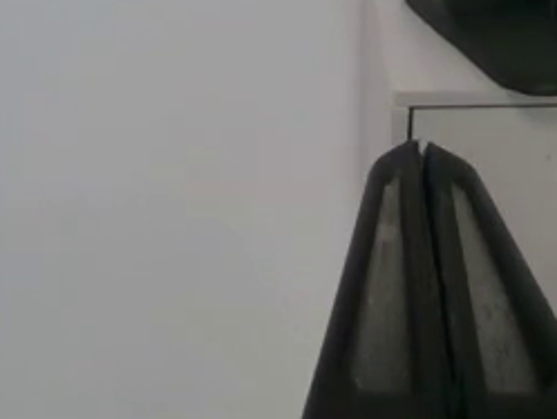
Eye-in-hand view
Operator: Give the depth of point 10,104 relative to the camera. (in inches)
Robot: 27.2
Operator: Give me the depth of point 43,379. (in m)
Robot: 0.895
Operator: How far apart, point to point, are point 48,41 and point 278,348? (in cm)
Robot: 42.4
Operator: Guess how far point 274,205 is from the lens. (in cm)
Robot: 74.6
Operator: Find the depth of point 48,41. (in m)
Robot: 0.657
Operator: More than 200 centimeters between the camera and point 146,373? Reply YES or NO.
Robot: NO
